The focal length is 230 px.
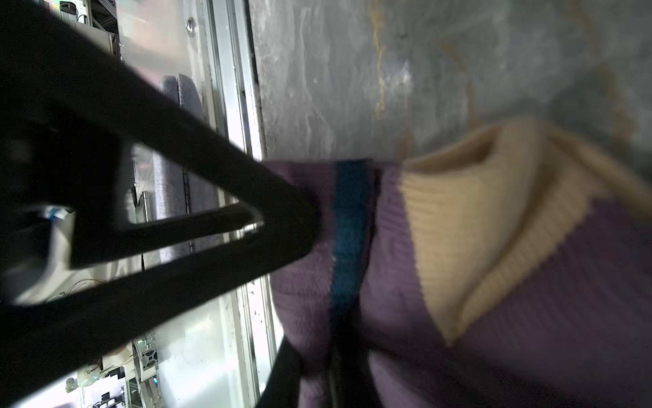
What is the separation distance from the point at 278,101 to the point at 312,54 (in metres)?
0.029

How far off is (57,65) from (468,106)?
0.274 ft

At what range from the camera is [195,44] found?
18.5 centimetres

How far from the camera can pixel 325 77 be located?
0.313 feet

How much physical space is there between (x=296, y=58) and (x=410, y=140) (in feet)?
0.224

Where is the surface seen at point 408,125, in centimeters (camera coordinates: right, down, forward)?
(2.9, -2.1, 7.2)

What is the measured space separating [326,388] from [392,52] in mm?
104

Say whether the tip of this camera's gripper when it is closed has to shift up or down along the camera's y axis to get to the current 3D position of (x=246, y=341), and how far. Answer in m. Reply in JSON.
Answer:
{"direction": "down", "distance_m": 0.048}

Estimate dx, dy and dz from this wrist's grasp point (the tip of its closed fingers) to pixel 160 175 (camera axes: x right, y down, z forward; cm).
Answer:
(-9.5, -6.4, 4.9)

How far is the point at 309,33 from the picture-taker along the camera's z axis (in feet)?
0.326

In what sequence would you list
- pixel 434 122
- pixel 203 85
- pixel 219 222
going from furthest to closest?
1. pixel 203 85
2. pixel 219 222
3. pixel 434 122

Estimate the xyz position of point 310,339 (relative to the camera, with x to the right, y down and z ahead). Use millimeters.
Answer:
(-1, 41, 71)

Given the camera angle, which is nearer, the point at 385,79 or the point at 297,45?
the point at 385,79

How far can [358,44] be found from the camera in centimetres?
8.3

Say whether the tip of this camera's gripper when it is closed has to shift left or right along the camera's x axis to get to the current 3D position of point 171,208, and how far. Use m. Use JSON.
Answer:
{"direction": "left", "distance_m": 0.089}

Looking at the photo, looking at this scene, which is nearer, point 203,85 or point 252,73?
point 252,73

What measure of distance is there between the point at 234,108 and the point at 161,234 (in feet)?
0.298

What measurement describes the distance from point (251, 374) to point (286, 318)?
0.420 ft

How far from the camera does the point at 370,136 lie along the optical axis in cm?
8.2

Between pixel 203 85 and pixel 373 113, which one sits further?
pixel 203 85

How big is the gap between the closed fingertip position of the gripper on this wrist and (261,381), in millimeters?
96

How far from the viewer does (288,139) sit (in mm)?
116

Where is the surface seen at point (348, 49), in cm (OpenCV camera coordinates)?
(1.3, -5.2, 8.6)

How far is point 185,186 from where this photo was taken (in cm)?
14.9

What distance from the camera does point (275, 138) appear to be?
125 mm

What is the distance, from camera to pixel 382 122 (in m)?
0.078

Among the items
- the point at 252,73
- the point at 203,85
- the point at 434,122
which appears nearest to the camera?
the point at 434,122
